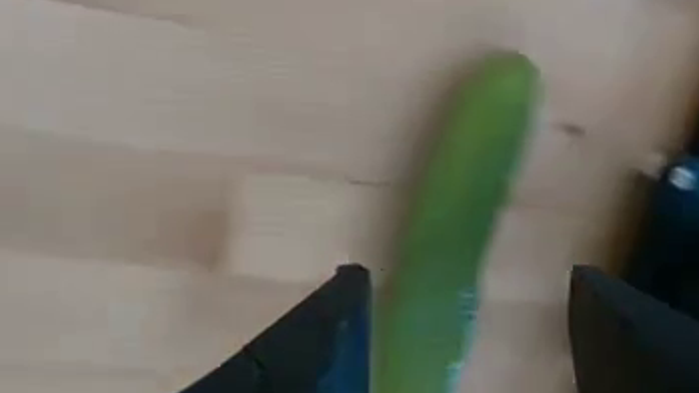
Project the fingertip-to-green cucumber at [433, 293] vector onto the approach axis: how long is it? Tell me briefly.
118 mm.
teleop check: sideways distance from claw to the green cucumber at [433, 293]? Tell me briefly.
About 3 mm to the left, I think.
